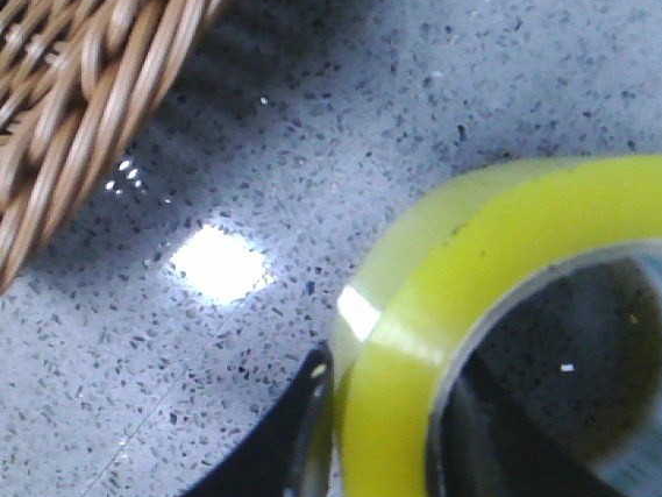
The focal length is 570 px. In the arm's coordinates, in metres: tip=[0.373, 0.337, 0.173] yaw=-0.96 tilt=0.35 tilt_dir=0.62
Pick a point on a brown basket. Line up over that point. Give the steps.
Brown basket: at (97, 43)
Spot straight below the gripper: (380, 390)
Gap right in the picture ≈ -0.046 m
Gap up in the picture ≈ 0.065 m
Picture right, in the arm's axes = (cos(yaw), sin(yaw)) = (cos(-0.96), sin(-0.96)) = (0.574, -0.819)
Picture up, in the arm's axes = (-sin(yaw), cos(yaw)) = (0.819, 0.574)
Move = gap right × picture right + gap up × picture up = -0.046 × (0.574, -0.819) + 0.065 × (0.819, 0.574) = (0.027, 0.075) m
New position = tip + move = (0.373, 0.337) + (0.027, 0.075) = (0.400, 0.412) m
Distance to move = √(0.027² + 0.075²) = 0.080 m
Lined up before moving (within 0.02 m)? 0.080 ≥ 0.02, so no
